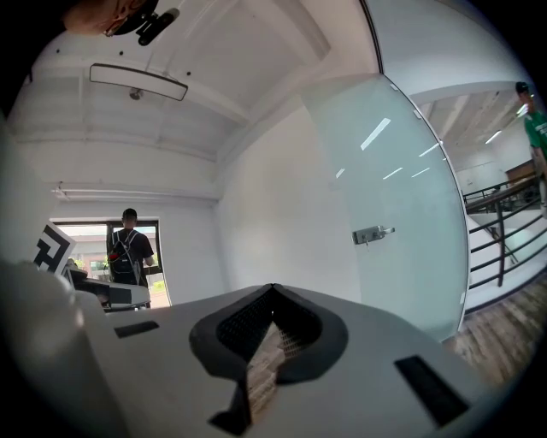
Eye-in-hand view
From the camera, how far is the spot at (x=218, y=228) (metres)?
2.36 m.
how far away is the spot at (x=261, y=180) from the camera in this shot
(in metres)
1.62 m.
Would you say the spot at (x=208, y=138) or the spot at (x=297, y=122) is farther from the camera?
The spot at (x=208, y=138).
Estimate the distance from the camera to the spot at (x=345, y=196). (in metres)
0.74 m.
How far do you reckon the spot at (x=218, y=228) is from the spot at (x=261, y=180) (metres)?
1.35 m.
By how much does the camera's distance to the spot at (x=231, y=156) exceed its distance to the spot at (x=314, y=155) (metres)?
1.02 m.
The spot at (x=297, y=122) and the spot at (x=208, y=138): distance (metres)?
1.96 m.
